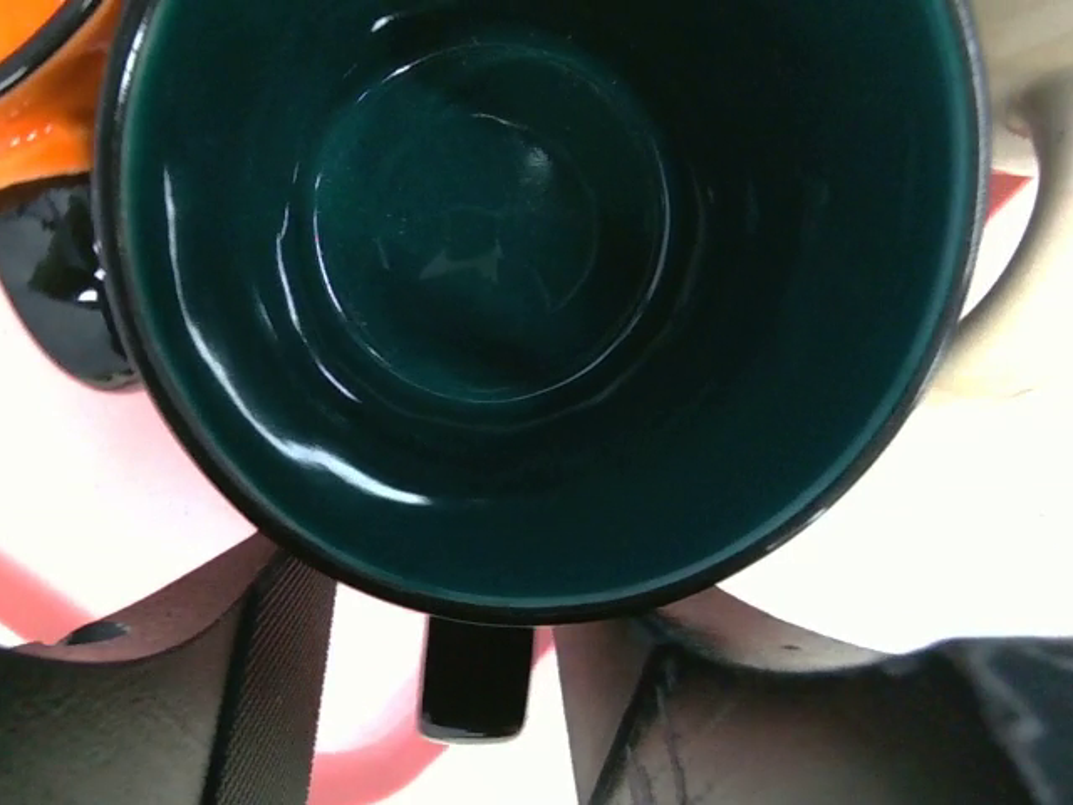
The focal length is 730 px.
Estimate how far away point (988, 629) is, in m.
0.181
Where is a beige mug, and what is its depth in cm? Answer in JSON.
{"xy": [1048, 331], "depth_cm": 8.6}
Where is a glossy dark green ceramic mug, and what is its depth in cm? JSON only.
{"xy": [540, 244], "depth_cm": 11.8}
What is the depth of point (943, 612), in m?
0.180
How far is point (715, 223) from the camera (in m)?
0.106
